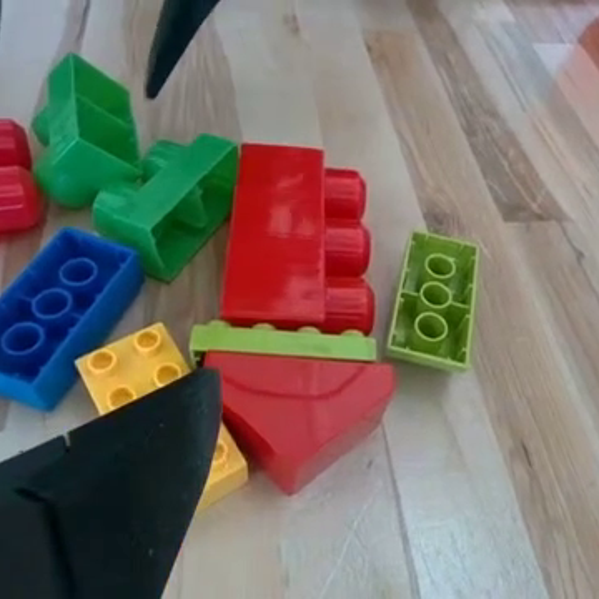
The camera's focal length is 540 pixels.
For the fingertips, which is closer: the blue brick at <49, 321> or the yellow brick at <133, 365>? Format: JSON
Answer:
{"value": "yellow brick"}
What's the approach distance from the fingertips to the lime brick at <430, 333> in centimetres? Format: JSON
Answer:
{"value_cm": 10.4}
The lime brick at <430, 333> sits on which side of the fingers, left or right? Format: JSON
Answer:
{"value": "right"}
